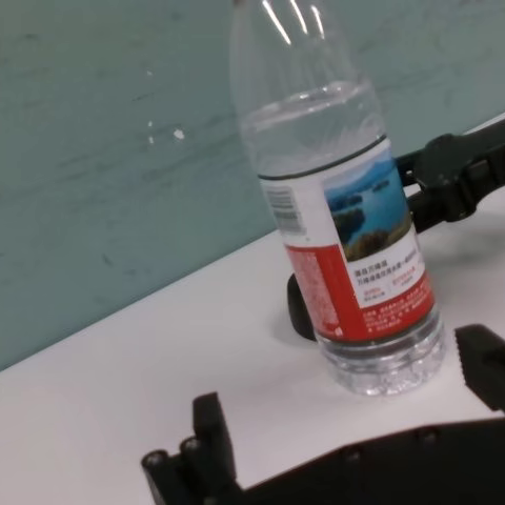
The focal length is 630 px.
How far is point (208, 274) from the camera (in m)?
0.574
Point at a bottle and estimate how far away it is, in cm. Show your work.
Location: (317, 142)
Edge pixels: (271, 209), (398, 172)
Size in pixels = √((398 − 271)² + (209 − 172)²) = 132 px
Physical size ≈ 5.9 cm
Distance from the camera = focal length × physical size ÷ size in pixels = 630 × 5.9 ÷ 132 = 28.2 cm
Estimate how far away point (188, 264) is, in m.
0.591
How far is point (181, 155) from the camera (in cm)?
56.9
